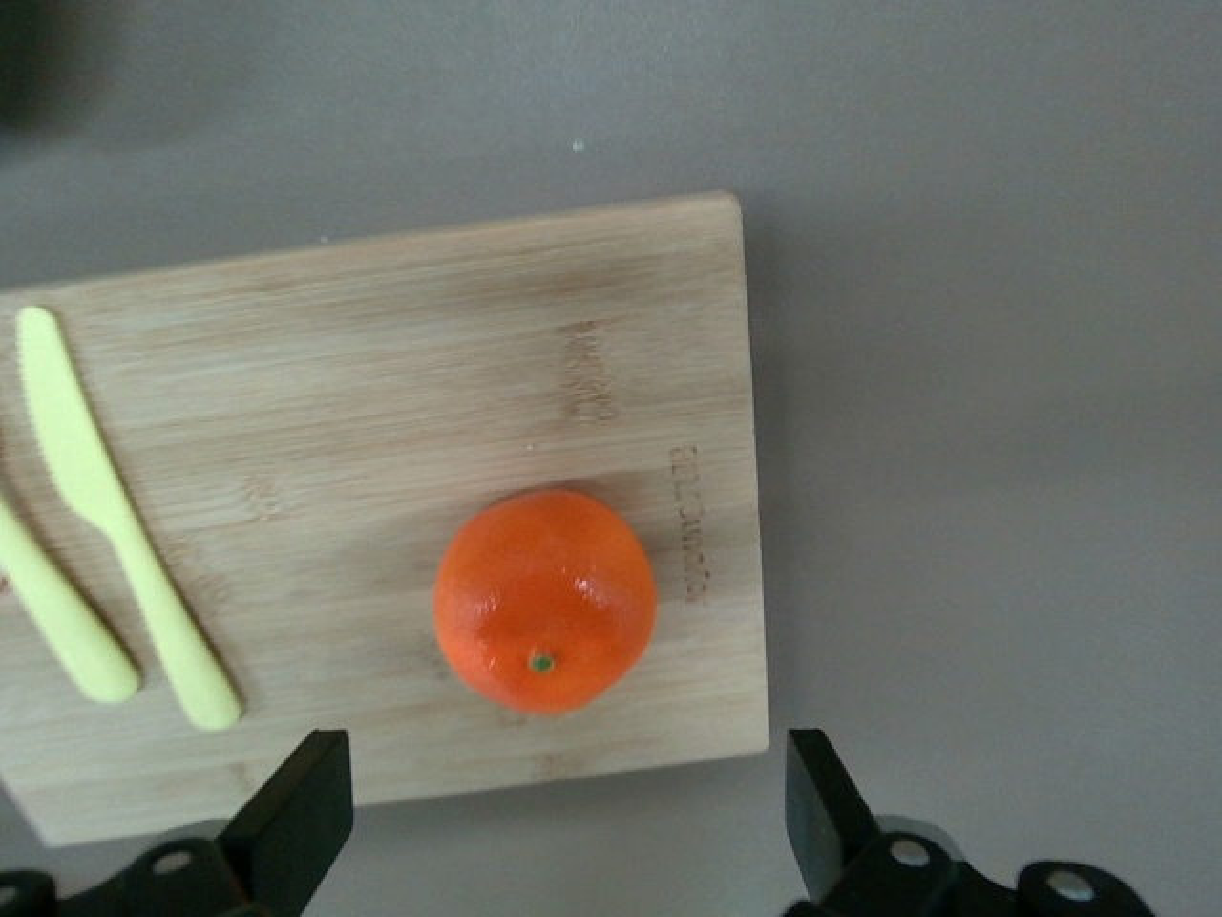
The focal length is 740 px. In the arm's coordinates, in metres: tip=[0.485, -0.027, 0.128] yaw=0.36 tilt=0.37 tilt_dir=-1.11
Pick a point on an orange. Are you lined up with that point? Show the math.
Orange: pixel (545, 593)
Spot straight below the gripper: (573, 563)
Error right in the image ≈ -0.009 m
Error up in the image ≈ -0.007 m
Image right, in the arm's axes = (cos(yaw), sin(yaw)) = (cos(0.36), sin(0.36)) = (0.936, 0.352)
Image up, in the arm's axes = (-sin(yaw), cos(yaw)) = (-0.352, 0.936)
Move = error right × image right + error up × image up = -0.009 × (0.936, 0.352) + (-0.007) × (-0.352, 0.936) = (-0.006, -0.010) m
New position = tip + move = (0.485, -0.027) + (-0.006, -0.010) = (0.479, -0.037) m
Distance to move = √((-0.006)² + (-0.010)²) = 0.012 m
Lined up (within 0.02 m)? 0.012 < 0.02, so yes
